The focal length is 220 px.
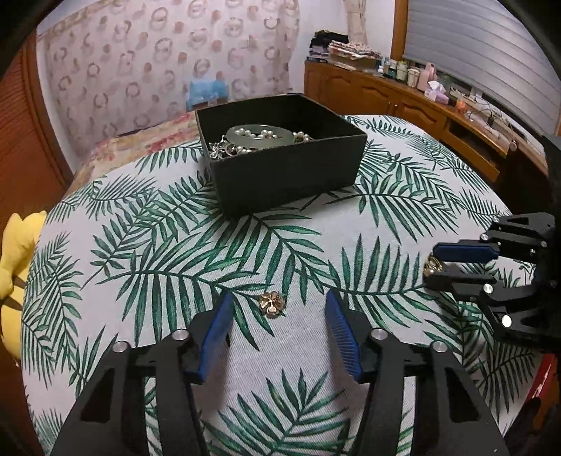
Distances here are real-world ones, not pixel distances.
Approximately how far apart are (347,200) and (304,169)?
5.4 centimetres

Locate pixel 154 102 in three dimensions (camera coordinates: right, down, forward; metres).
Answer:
(-1.091, -1.180, 1.350)

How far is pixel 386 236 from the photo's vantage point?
162mm

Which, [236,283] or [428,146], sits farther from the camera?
[428,146]

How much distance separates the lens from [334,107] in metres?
1.590

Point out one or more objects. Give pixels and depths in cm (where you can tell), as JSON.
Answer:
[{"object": "yellow plush toy", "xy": [18, 242]}, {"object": "ring", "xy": [432, 264]}, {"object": "black open box", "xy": [281, 165], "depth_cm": 14.5}, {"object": "wooden cabinet", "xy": [403, 102], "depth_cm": 98.0}]

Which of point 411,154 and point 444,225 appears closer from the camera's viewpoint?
point 444,225

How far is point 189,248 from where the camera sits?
15.3 centimetres

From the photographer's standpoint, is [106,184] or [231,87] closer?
[106,184]

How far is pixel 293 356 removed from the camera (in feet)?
0.358

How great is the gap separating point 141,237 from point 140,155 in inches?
37.20

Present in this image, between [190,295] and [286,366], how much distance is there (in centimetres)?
7.6

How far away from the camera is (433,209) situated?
184mm

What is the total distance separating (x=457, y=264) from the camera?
14.4cm

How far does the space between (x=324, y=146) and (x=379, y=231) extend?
8.1cm

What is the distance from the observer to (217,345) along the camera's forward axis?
8.5cm

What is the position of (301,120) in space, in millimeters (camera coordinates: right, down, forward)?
(25, -144, 234)

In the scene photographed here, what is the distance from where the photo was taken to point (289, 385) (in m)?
0.099
